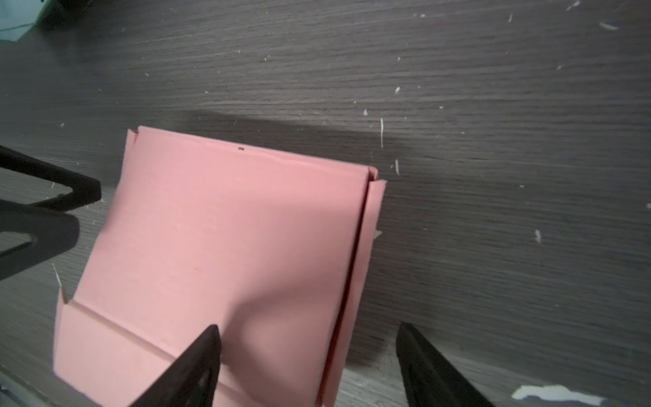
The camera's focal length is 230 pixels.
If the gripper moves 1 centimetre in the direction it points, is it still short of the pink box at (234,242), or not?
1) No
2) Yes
2
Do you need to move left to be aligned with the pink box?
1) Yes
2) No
1
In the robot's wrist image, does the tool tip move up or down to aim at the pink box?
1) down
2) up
2
